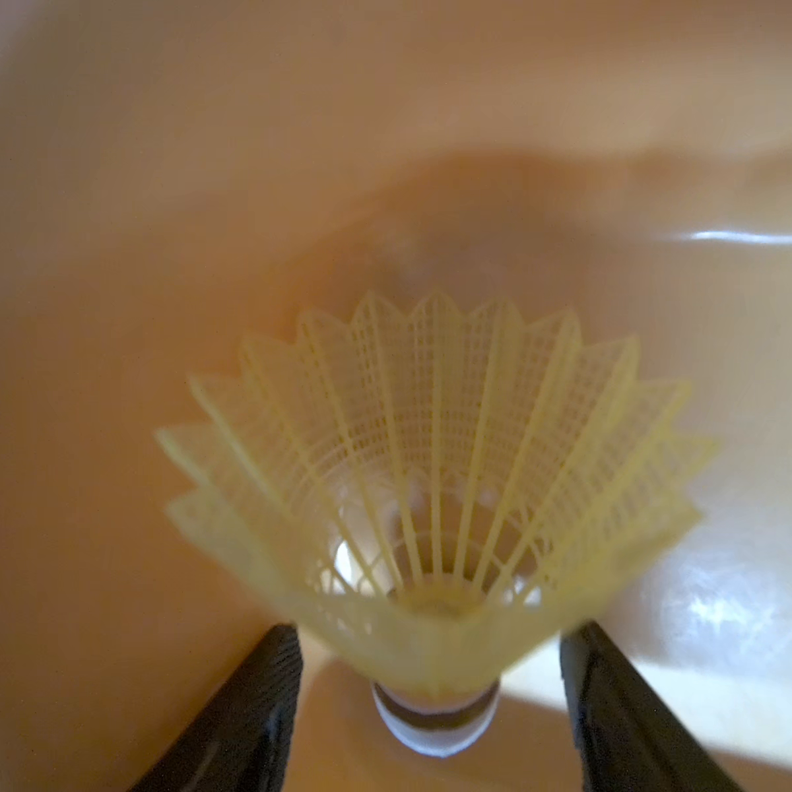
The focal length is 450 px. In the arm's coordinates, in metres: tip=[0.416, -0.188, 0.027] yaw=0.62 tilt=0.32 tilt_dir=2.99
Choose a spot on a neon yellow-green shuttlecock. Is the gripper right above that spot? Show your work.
Neon yellow-green shuttlecock: pixel (405, 485)
Where the gripper would land: (442, 613)
Offset right in the image ≈ -0.007 m
Offset up in the image ≈ 0.033 m
Image right, in the arm's axes = (cos(yaw), sin(yaw)) = (cos(0.62), sin(0.62)) = (0.814, 0.581)
Image up, in the arm's axes = (-sin(yaw), cos(yaw)) = (-0.581, 0.814)
Move = offset right × image right + offset up × image up = -0.007 × (0.814, 0.581) + 0.033 × (-0.581, 0.814) = (-0.025, 0.023) m
New position = tip + move = (0.416, -0.188) + (-0.025, 0.023) = (0.391, -0.165) m
Distance to move = √((-0.025)² + 0.023²) = 0.034 m
Lined up (within 0.02 m)? 0.034 ≥ 0.02, so no
